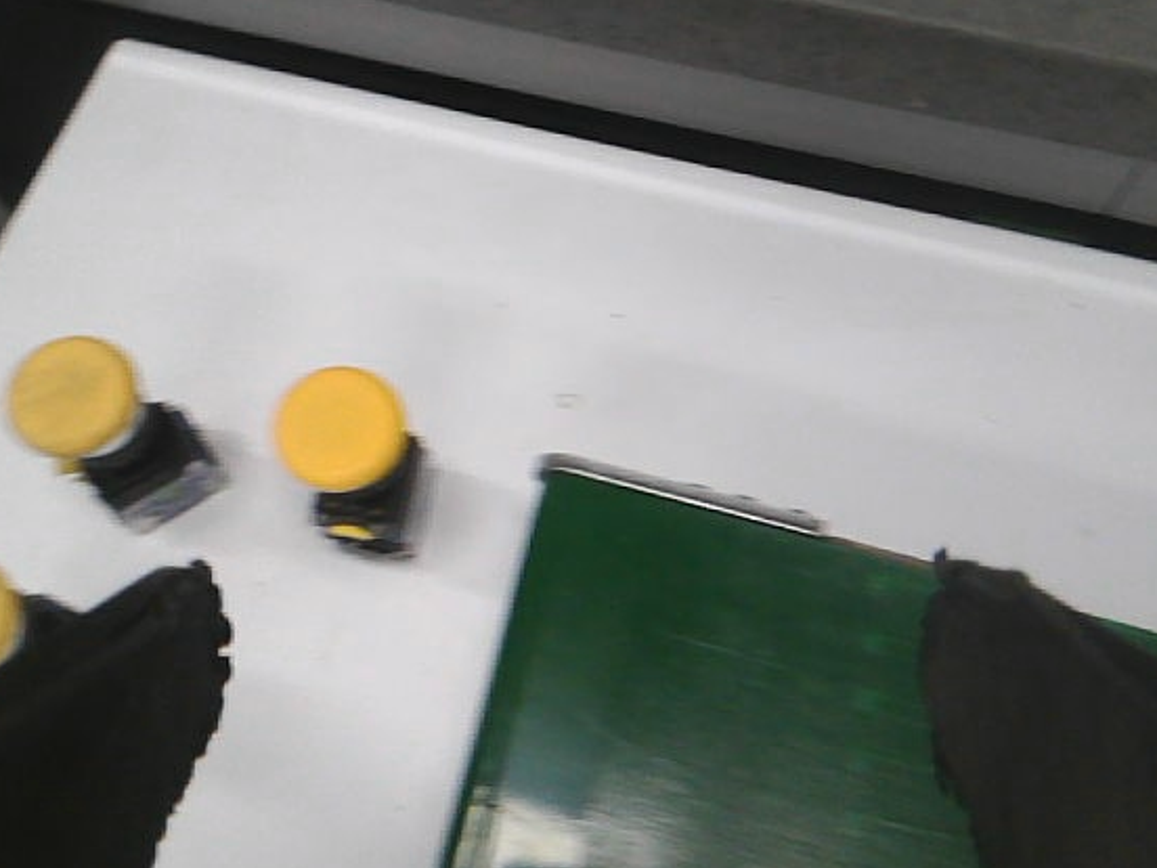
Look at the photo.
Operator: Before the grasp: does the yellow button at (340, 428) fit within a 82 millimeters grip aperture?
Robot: Yes
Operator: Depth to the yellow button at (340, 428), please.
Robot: 286 millimeters
